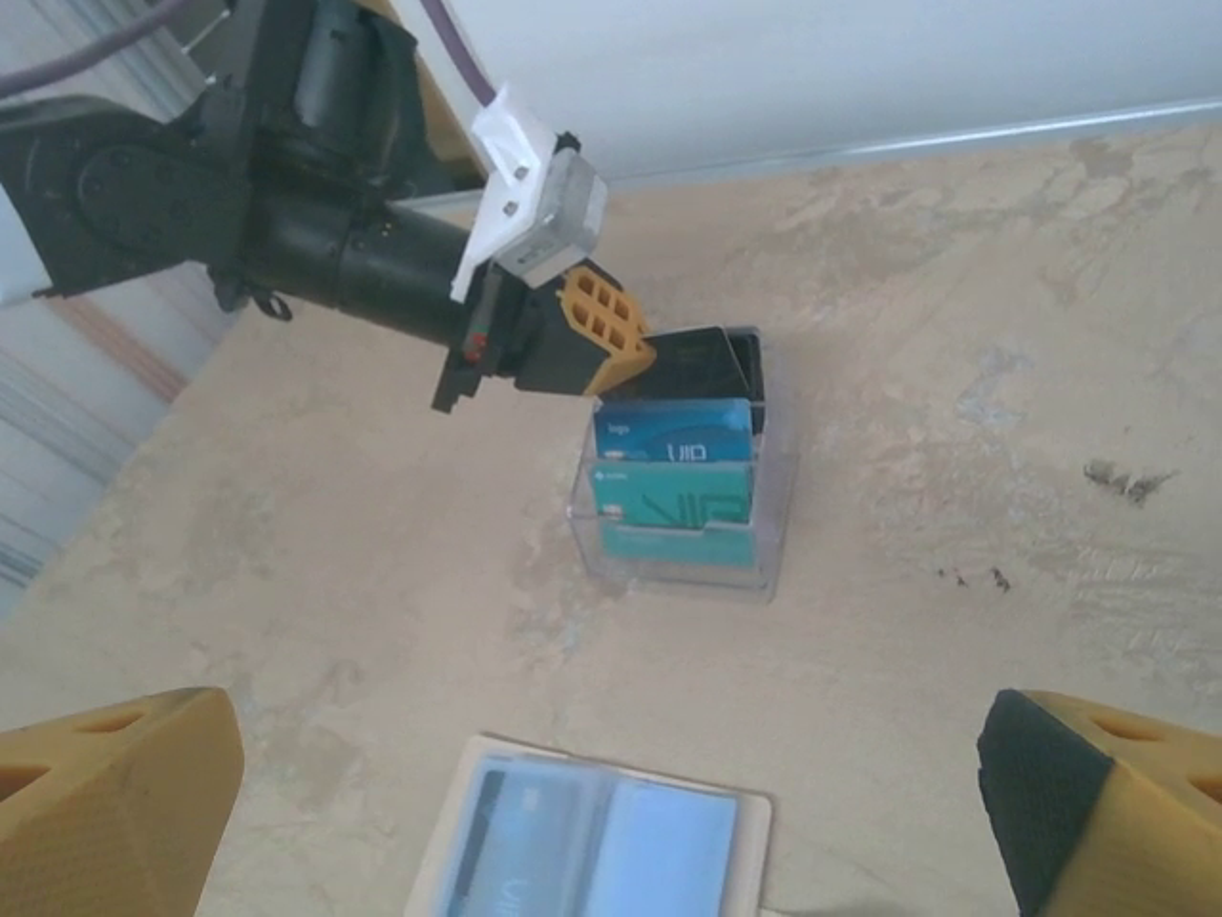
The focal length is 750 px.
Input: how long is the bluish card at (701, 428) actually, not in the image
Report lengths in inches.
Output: 3.5 in.
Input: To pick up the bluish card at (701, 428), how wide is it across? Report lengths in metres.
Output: 0.032 m.
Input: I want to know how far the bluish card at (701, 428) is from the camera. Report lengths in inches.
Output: 15.5 in.
